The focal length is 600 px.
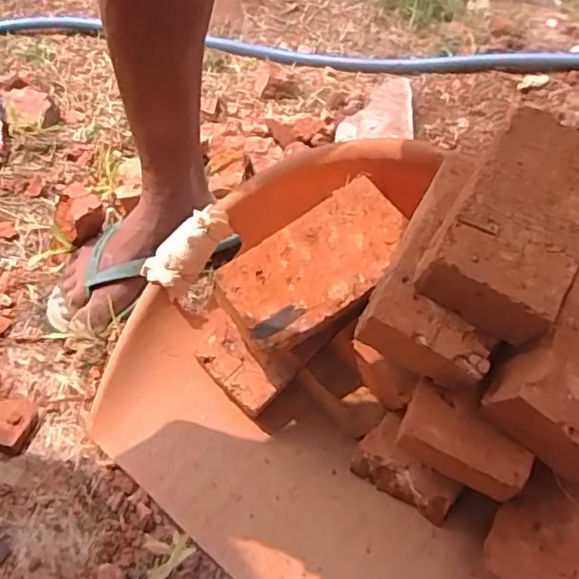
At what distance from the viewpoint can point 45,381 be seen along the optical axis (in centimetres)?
57.5

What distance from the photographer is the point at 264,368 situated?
1.727 ft

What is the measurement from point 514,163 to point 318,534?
1.034 feet

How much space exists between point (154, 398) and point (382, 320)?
24.7 cm

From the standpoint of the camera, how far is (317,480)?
0.521 m

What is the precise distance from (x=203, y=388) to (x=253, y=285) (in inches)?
5.84

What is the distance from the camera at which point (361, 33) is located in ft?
3.330

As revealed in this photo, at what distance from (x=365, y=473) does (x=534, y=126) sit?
0.976 feet

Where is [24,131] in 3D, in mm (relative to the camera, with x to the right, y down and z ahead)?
(-362, -216, 772)

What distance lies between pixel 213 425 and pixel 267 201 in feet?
0.689

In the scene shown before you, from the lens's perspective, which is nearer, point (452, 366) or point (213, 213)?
point (452, 366)

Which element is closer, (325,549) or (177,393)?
(325,549)

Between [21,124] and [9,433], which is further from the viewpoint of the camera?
[21,124]

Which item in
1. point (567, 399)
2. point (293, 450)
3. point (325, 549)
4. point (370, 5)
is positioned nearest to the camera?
point (567, 399)

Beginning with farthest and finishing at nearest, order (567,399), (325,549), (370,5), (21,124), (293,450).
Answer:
1. (370,5)
2. (21,124)
3. (293,450)
4. (325,549)
5. (567,399)

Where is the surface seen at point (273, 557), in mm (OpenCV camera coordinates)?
(-14, 207, 478)

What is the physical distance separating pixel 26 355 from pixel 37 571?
0.216 metres

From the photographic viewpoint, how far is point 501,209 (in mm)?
404

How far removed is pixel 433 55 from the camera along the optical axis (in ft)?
3.179

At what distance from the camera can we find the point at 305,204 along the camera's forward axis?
54.6cm

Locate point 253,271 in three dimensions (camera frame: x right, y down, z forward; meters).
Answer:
(-0.029, -0.015, 0.463)

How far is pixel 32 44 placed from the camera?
987 mm

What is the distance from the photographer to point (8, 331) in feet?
1.994
